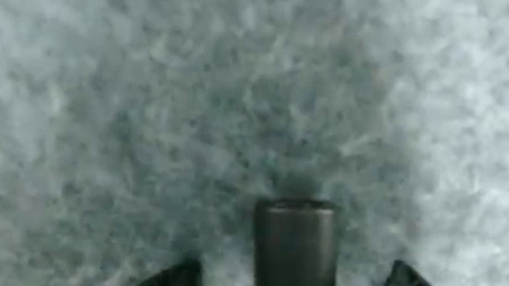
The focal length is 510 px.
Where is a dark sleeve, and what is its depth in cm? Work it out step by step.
Location: (294, 284)
Opposite edges: (256, 283), (335, 284)
Span in the image = √((335 − 256)² + (284 − 283)²) = 79 px
Real span ≈ 1.9 cm
Depth = focal length × real span / span in the image = 510 × 1.9 / 79 = 12.3 cm
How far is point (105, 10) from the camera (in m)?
0.122
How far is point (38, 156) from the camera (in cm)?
12.8
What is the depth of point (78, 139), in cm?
12.7
